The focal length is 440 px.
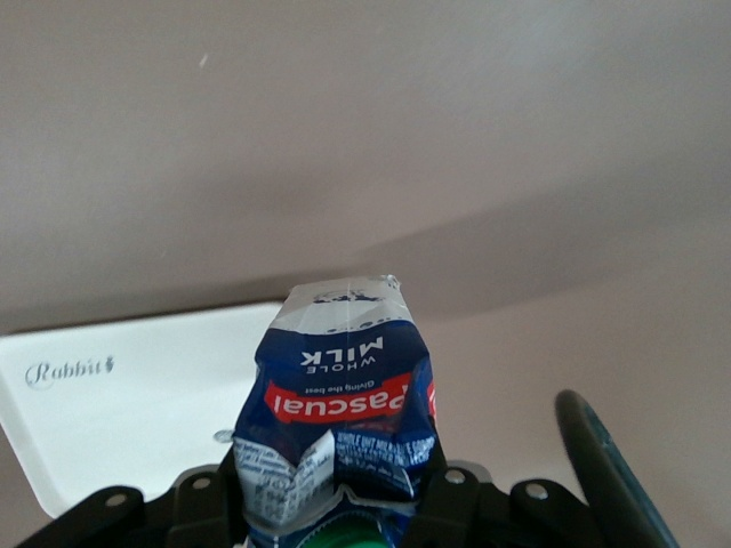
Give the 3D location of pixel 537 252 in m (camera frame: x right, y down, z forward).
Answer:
(0.149, -0.020, 0.388)

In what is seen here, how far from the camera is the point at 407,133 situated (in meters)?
0.352

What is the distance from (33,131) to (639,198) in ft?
1.632

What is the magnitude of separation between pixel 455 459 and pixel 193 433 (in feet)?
0.886

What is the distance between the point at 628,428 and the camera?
45.6cm

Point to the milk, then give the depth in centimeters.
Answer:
(338, 400), 11.8 centimeters

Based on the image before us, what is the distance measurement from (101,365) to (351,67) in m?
0.345

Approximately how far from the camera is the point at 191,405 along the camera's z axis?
42.6 centimetres

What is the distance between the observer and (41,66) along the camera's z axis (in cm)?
33.0

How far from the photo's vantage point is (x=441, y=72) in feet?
1.105

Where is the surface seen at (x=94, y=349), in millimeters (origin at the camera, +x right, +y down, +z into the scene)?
(-252, 68, 402)

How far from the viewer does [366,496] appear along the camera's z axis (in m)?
0.110

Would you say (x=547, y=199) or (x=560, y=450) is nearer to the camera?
(x=547, y=199)

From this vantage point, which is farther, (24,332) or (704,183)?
(24,332)

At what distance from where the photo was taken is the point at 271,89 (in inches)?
13.35

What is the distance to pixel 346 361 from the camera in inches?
5.18

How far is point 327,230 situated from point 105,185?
186mm

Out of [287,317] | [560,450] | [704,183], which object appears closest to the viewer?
[287,317]
